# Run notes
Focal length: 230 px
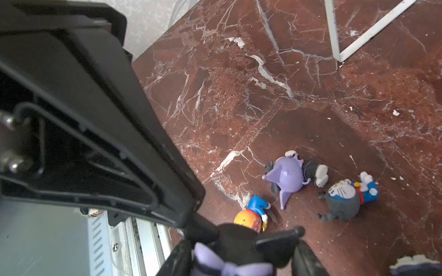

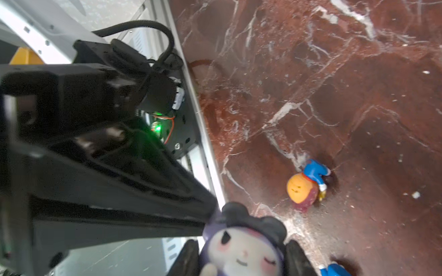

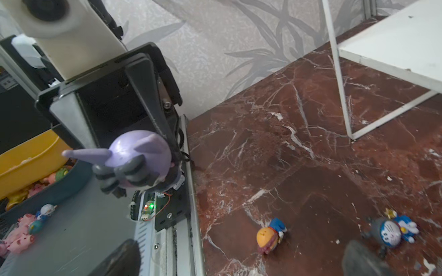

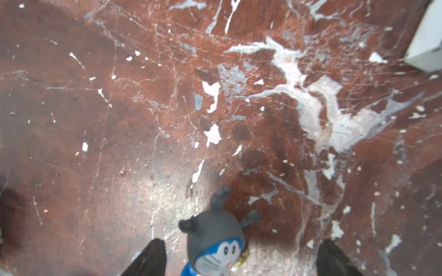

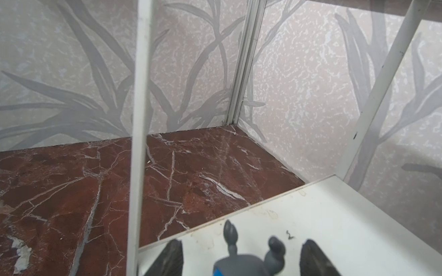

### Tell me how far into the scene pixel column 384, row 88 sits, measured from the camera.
18.6 cm

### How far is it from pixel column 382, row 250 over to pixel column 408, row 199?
31.2 cm

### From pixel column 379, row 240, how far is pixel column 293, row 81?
43.7 cm

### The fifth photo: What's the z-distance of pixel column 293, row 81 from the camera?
54.7 cm

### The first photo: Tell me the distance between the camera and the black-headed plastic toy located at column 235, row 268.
9.0 cm

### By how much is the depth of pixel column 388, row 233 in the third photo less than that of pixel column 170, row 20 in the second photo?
22.7 cm

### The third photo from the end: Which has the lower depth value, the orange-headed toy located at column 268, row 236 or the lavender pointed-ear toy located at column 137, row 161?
the lavender pointed-ear toy

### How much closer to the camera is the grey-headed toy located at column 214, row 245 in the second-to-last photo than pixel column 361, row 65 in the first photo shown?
15.7 cm

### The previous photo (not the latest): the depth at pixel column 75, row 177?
15.4 cm

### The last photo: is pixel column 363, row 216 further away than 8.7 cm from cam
yes

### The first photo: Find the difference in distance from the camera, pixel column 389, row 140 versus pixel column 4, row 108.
13.7 cm

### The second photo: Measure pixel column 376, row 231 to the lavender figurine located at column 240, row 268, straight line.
16.8 cm

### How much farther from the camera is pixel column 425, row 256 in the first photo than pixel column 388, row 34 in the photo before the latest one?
6.6 cm

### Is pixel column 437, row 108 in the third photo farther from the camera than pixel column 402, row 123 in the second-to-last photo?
yes

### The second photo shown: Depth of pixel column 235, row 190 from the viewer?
28.9 cm

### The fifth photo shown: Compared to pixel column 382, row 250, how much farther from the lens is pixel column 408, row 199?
22.3 cm

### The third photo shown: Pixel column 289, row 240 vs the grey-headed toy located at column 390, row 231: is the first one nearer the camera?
no

